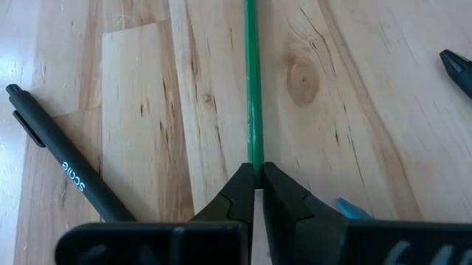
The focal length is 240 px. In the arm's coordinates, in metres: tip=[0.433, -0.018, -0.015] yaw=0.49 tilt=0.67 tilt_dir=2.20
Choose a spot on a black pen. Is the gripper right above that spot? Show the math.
Black pen: pixel (70, 169)
Where the gripper would land: (259, 177)
Gap right in the picture ≈ -0.090 m
Gap up in the picture ≈ 0.003 m
Picture right, in the arm's axes = (cos(yaw), sin(yaw)) = (cos(0.49), sin(0.49)) = (0.882, 0.471)
Picture up, in the arm's axes = (-sin(yaw), cos(yaw)) = (-0.471, 0.882)
Move = gap right × picture right + gap up × picture up = -0.090 × (0.882, 0.471) + 0.003 × (-0.471, 0.882) = (-0.081, -0.040) m
Goal = tip + move = (0.433, -0.018) + (-0.081, -0.040) = (0.352, -0.058) m
Distance to move = √((-0.081)² + (-0.040)²) = 0.090 m
Lined up (within 0.02 m)? 0.090 ≥ 0.02, so no
